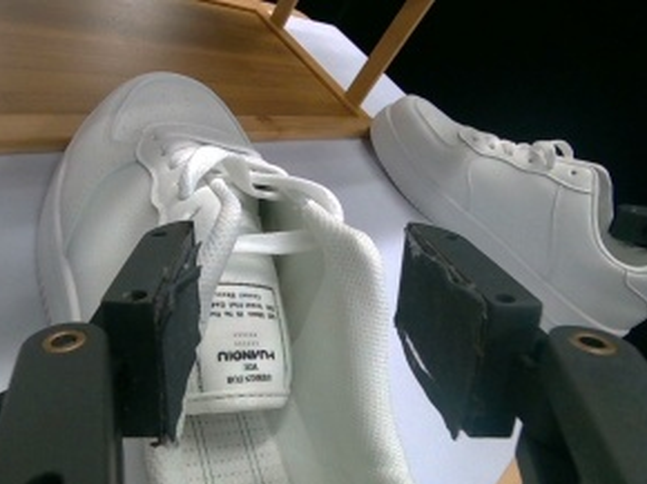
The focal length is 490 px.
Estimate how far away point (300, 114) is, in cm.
43.1
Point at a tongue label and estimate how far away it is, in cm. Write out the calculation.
Pixel: (242, 371)
Edges: (238, 284), (238, 409)
Span in the image = 409 - 284 = 125 px
Real span ≈ 4.3 cm
Depth = focal length × real span / span in the image = 490 × 4.3 / 125 = 16.9 cm
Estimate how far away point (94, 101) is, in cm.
30.2
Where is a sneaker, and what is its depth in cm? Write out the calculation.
Pixel: (520, 197)
Edges: (413, 96), (645, 315)
Span in the image = √((645 - 413)² + (315 - 96)²) = 319 px
Real span ≈ 25.6 cm
Depth = focal length × real span / span in the image = 490 × 25.6 / 319 = 39.3 cm
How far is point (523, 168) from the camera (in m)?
0.39
